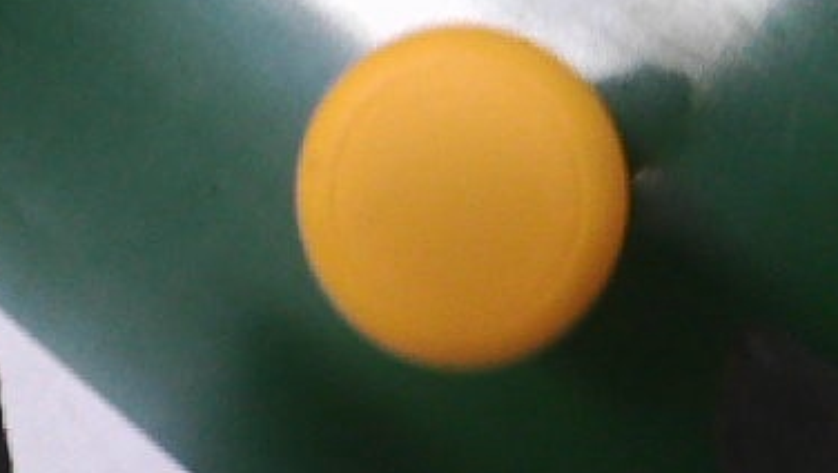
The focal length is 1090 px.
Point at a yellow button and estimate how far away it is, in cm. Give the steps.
Pixel: (460, 188)
Endpoints: (462, 27), (462, 367)
Span in the image = 367 - 27 = 340 px
True span: about 3.7 cm
Distance from the camera = focal length * true span / span in the image = 1090 * 3.7 / 340 = 11.9 cm
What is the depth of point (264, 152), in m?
0.20
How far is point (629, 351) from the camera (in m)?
0.19
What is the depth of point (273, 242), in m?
0.20
